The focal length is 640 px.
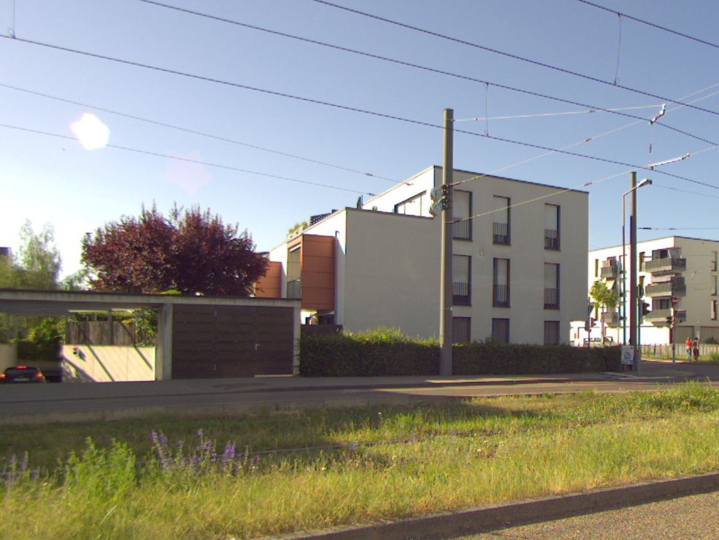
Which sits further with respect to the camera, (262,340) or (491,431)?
(262,340)

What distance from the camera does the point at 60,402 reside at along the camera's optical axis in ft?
45.2

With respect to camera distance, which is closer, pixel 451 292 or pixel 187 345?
pixel 187 345

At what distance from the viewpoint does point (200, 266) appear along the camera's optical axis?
27.7m

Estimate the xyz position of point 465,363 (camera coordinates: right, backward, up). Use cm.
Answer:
(425, -2495, -356)

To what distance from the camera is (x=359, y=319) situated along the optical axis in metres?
27.5

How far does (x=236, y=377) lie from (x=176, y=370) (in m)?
2.28

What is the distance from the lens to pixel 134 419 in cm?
1071

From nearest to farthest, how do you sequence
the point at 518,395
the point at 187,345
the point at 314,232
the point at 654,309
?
the point at 518,395, the point at 187,345, the point at 314,232, the point at 654,309

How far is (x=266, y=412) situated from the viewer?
12.0 meters

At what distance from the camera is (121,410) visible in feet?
39.0

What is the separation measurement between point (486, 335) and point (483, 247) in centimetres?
564

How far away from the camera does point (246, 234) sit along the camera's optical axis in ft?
96.6

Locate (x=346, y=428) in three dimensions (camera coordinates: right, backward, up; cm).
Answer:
(-19, -952, -228)

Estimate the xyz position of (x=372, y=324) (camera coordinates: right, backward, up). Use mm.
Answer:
(595, -27599, -2244)

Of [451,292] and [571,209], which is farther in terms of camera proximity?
[571,209]

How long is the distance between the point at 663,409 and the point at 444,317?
42.3 feet

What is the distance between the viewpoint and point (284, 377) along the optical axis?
20.1 meters

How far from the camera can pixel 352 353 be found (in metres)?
23.1

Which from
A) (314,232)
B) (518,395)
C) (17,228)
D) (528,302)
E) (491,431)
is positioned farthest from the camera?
(17,228)

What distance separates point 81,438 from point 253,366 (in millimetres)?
12935

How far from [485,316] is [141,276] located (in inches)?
610

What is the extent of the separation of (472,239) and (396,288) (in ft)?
15.4
